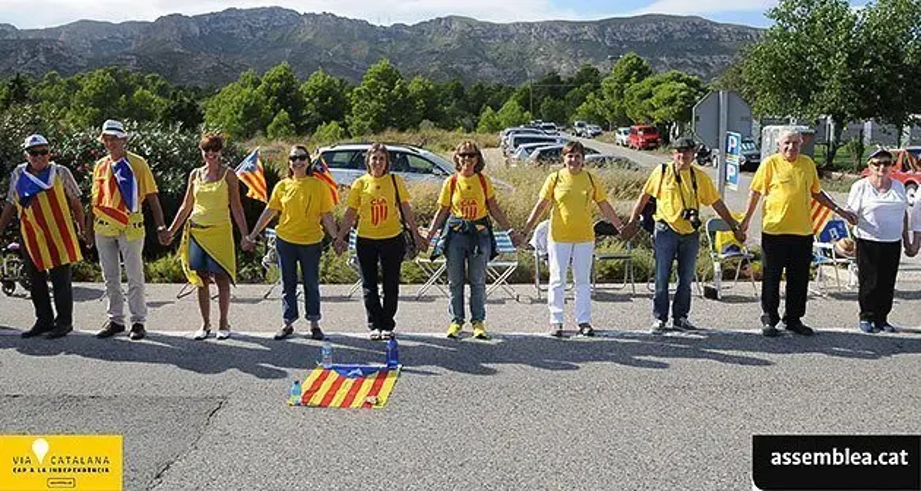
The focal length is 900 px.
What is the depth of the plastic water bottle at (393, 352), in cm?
706.6
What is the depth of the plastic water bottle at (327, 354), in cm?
699.6
